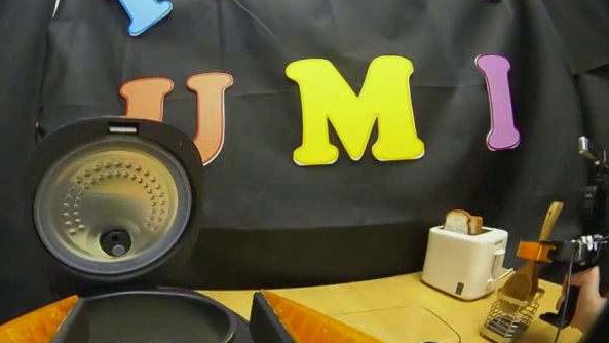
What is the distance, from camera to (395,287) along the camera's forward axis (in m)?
0.765

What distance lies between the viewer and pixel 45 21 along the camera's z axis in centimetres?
71.1

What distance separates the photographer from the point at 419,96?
2.619ft

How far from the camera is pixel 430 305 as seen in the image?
0.632 m

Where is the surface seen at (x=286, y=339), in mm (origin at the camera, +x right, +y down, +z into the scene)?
(-1, 70, 108)

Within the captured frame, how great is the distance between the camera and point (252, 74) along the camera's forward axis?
2.652 ft

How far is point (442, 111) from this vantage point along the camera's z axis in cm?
79.8

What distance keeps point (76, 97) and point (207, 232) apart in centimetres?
59.0

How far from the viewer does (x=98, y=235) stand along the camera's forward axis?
1.074 ft

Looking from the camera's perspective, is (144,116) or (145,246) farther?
(144,116)

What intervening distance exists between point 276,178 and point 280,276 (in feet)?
0.934

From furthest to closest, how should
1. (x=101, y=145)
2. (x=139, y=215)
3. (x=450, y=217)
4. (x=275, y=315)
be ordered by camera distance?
(x=450, y=217), (x=139, y=215), (x=101, y=145), (x=275, y=315)

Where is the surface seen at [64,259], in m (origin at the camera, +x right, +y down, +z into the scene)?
(-0.272, 0.126, 0.293)

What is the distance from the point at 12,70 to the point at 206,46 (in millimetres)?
596

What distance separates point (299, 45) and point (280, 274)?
0.664m

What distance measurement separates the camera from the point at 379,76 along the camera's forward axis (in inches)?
31.41

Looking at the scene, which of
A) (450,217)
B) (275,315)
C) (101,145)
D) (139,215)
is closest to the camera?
(275,315)

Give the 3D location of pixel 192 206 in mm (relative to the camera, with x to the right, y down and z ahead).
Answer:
(-144, 54, 403)

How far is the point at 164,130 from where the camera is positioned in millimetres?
329

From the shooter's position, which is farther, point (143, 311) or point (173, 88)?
point (173, 88)

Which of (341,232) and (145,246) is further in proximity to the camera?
(341,232)

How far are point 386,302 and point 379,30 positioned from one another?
74.8 centimetres

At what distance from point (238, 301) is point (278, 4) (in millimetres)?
882
